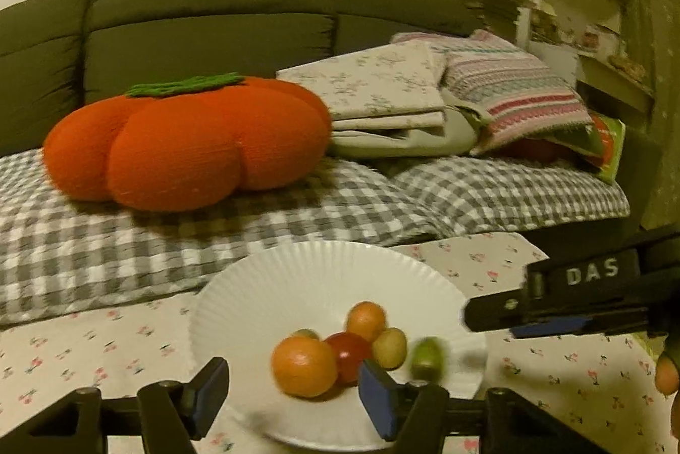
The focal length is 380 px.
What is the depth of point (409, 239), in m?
0.40
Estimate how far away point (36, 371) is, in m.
0.26
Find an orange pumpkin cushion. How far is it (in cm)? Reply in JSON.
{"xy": [178, 153], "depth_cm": 31.0}
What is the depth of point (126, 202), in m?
0.32
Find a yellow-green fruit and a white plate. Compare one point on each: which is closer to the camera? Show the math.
Yellow-green fruit: at (389, 349), depth ≈ 23.6 cm
White plate: at (279, 290), depth ≈ 32.1 cm
Compare the depths: 23.6 < 32.1
Answer: yellow-green fruit
